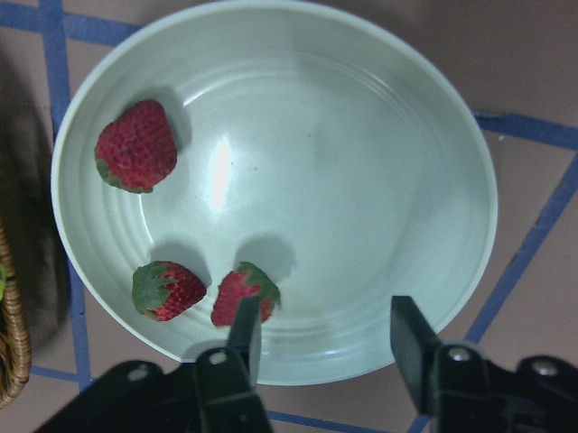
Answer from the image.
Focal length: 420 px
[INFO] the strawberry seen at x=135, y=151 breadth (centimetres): 3.5
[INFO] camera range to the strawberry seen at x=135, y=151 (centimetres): 16.6
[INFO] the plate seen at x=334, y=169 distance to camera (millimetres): 192
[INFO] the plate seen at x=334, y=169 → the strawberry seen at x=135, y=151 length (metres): 0.085
